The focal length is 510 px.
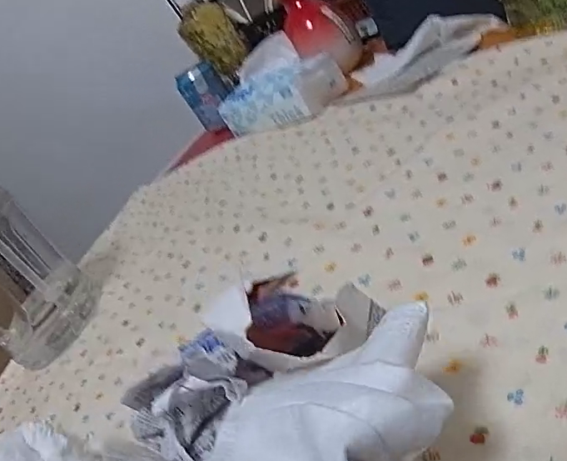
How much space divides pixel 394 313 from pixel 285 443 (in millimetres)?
58

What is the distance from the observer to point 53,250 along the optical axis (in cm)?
48.4

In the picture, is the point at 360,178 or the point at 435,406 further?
the point at 360,178

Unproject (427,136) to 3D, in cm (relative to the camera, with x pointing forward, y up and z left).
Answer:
(40.0, 7.9, -11.3)

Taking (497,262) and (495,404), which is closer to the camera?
(495,404)

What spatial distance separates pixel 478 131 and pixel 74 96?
4.040 feet

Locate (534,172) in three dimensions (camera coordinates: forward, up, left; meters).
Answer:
(0.289, 0.042, -0.151)

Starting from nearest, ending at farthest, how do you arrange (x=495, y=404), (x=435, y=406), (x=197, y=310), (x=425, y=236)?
1. (x=435, y=406)
2. (x=495, y=404)
3. (x=425, y=236)
4. (x=197, y=310)

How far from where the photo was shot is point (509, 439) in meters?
0.163

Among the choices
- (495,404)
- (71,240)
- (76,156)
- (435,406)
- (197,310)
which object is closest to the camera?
(435,406)

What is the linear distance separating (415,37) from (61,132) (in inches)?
45.74

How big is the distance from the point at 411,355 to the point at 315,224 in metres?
0.227

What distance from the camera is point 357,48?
2.230 ft

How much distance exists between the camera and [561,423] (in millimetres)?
156

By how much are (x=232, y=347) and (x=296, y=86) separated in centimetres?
42.2

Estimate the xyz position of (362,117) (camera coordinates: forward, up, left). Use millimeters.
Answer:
(505, 116, -76)

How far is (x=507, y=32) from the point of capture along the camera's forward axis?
21.33 inches

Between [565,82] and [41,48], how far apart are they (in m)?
1.312

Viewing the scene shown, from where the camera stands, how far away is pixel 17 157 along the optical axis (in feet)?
5.087

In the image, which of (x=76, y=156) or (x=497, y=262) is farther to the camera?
(x=76, y=156)

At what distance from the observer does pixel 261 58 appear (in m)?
0.608

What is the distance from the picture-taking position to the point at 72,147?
1433mm

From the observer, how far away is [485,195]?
11.61 inches
